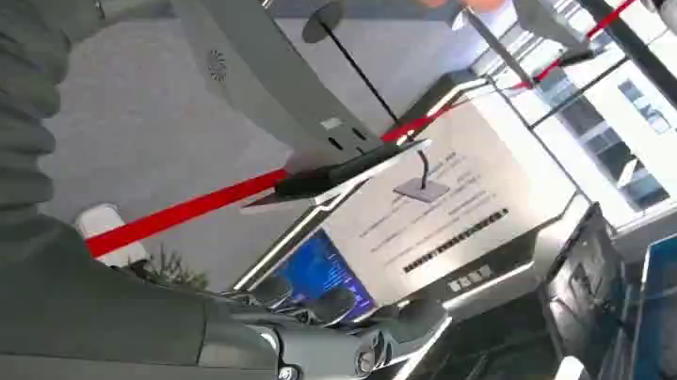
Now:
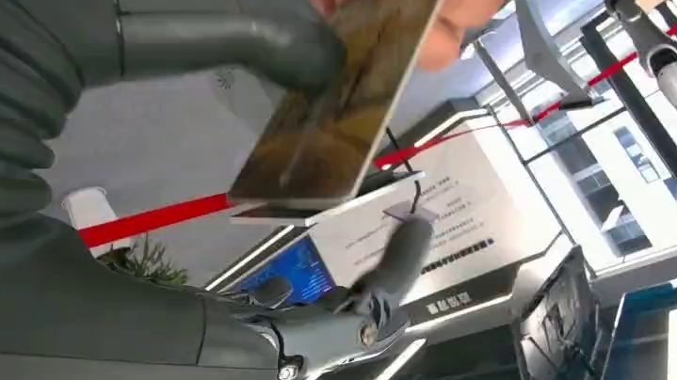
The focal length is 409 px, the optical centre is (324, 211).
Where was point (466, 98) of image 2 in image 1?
[463, 70]
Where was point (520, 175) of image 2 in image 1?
[527, 141]
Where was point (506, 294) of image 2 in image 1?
[527, 262]
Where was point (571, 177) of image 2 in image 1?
[579, 138]
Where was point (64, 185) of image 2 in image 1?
[75, 204]
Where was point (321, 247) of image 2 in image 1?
[336, 239]
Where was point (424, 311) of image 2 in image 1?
[446, 290]
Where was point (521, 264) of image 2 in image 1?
[538, 231]
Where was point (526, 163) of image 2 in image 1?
[532, 128]
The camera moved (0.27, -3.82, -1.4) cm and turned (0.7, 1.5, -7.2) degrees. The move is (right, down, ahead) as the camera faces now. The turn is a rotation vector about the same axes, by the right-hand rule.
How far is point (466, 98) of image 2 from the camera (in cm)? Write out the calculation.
Match in image 1: (463, 70)
Lens distortion: small
Corrected for the turn = (463, 70) rotated by (-0.7, -1.5, 7.2) degrees = (467, 94)
Parallax in y = 94 − 98 = -4 px, too small to triangulate
Depth ≈ 501.4 cm
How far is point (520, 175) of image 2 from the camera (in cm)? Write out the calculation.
Match in image 1: (527, 141)
Lens distortion: small
Corrected for the turn = (527, 141) rotated by (-0.7, -1.5, 7.2) degrees = (520, 172)
Parallax in y = 172 − 175 = -3 px, too small to triangulate
Depth ≈ 473.6 cm
